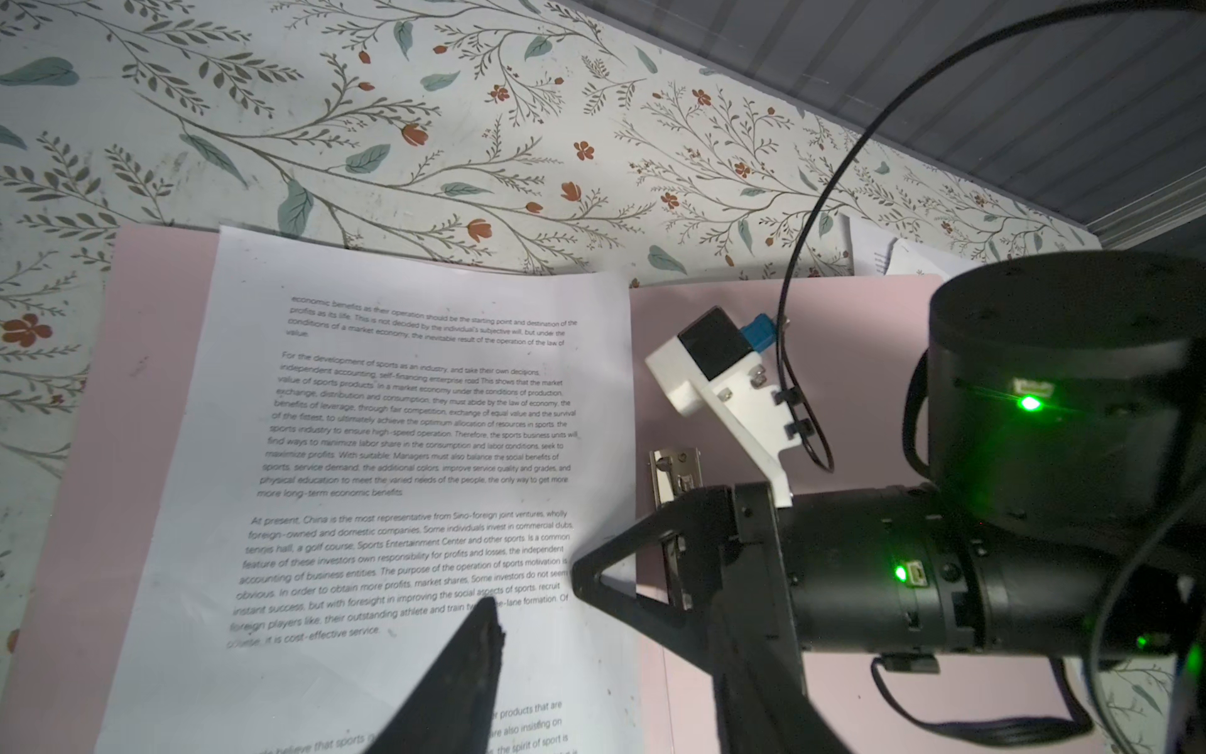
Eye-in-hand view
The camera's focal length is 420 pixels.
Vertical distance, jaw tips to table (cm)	13
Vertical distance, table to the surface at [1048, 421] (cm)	17
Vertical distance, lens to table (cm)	23
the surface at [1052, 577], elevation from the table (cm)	14
